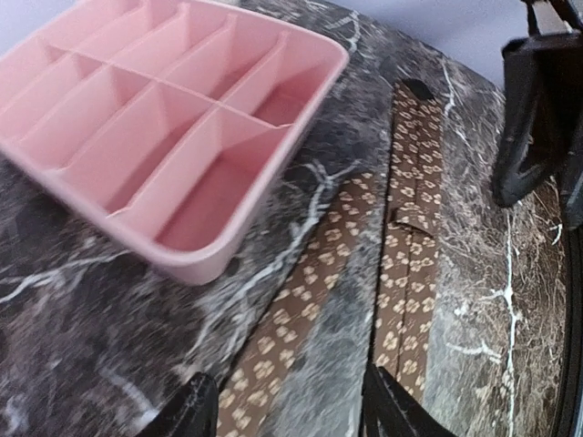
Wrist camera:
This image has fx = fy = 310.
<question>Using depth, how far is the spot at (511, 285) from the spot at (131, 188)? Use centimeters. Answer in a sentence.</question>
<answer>A string stretched from the spot at (511, 285) to the spot at (131, 188) would measure 37.5 cm.</answer>
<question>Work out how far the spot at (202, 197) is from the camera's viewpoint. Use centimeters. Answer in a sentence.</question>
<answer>Along the camera's viewing axis, the spot at (202, 197) is 24.5 cm out.</answer>
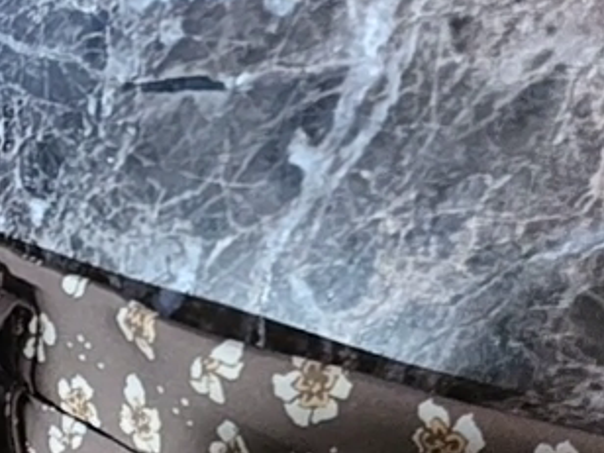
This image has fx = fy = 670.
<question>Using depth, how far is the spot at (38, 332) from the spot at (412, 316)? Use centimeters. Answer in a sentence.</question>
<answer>A string stretched from the spot at (38, 332) to the spot at (412, 316) would measure 7.5 cm.</answer>
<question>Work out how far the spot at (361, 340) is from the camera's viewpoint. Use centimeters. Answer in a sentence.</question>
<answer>Along the camera's viewing axis, the spot at (361, 340) is 9.0 cm out.</answer>
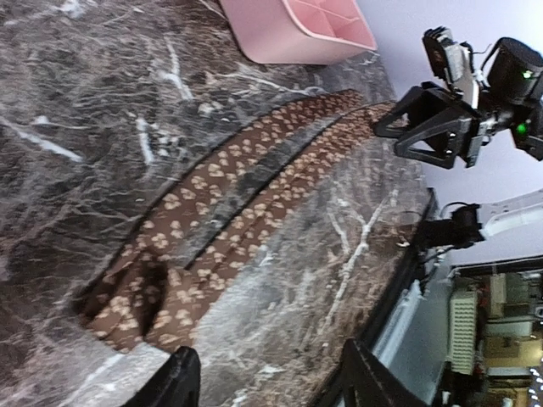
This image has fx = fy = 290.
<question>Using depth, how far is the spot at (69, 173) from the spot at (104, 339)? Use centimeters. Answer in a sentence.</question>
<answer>A string stretched from the spot at (69, 173) to the spot at (104, 339) would measure 11.0 cm.</answer>
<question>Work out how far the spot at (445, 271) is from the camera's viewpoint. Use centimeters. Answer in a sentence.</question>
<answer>Along the camera's viewing axis, the spot at (445, 271) is 74.2 cm out.</answer>
